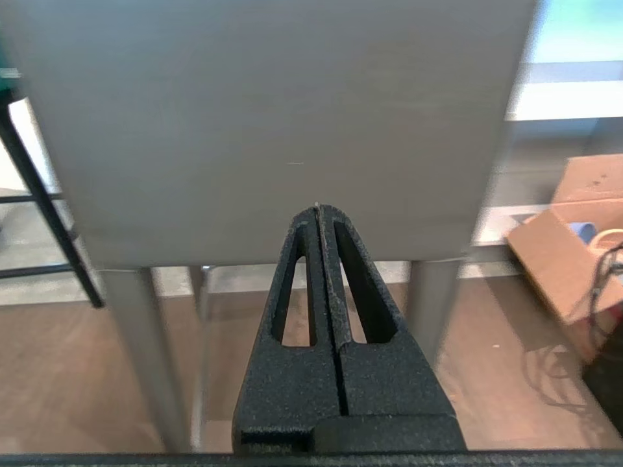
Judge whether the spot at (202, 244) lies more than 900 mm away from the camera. No
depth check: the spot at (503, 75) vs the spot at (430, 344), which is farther spot at (430, 344)
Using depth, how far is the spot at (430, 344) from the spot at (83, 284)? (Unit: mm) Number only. 833
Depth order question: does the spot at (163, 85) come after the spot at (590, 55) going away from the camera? No
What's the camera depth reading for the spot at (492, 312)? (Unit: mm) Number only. 1041
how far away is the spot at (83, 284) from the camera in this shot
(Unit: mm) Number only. 962
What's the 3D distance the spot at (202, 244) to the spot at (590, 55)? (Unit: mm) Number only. 1248
